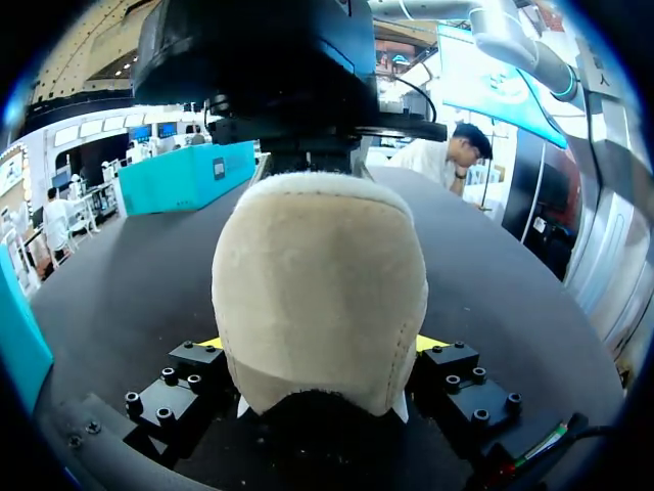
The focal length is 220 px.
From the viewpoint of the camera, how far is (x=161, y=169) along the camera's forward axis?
354mm

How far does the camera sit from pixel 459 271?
216 mm

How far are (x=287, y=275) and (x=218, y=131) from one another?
0.102 metres

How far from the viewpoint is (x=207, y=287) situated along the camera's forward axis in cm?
19.3

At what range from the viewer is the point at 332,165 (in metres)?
0.108

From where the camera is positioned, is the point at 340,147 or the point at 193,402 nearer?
the point at 193,402

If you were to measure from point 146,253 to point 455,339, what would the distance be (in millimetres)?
396

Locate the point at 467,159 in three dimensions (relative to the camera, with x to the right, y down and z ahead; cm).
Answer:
(78.1, -50.1, 91.9)

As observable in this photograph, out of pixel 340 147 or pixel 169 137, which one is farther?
pixel 169 137

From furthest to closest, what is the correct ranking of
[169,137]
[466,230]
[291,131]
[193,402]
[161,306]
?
[169,137] > [466,230] > [161,306] > [291,131] > [193,402]

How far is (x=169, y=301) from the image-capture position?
0.170 m

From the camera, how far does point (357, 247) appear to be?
0.161ft

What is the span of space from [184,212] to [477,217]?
2.096 feet

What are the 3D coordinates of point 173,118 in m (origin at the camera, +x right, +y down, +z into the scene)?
(-4.188, -3.655, 4.020)

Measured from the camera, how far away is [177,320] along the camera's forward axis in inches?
5.92

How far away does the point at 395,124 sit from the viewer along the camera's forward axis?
85 millimetres

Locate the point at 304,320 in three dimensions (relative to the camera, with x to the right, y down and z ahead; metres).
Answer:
(-0.005, 0.017, 0.049)

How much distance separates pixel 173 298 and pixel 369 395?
0.671 ft

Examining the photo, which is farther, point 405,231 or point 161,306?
point 161,306

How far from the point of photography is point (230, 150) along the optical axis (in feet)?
1.655

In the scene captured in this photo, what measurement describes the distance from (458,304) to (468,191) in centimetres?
195.9

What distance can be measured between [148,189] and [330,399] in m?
0.572

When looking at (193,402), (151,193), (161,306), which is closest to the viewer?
(193,402)
